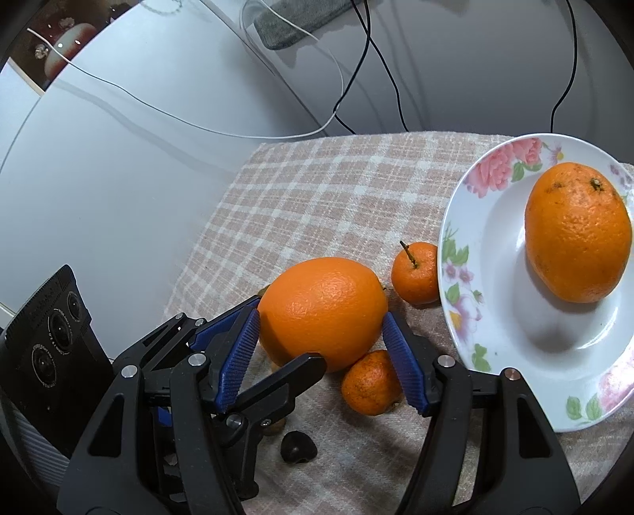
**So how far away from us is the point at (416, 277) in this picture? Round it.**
In this image, the depth of the point at (416, 277) is roughly 13 cm.

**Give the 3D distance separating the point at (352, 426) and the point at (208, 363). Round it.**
distance from the point at (352, 426) to the point at (208, 363) is roughly 11 cm

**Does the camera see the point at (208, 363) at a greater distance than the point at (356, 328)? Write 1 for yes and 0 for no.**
0

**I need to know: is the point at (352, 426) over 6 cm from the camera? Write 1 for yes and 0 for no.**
1

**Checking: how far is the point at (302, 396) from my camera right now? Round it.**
The camera sees the point at (302, 396) at a depth of 15 cm.

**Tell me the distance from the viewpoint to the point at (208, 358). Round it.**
The depth of the point at (208, 358) is 7 cm.

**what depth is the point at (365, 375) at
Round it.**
The depth of the point at (365, 375) is 11 cm.

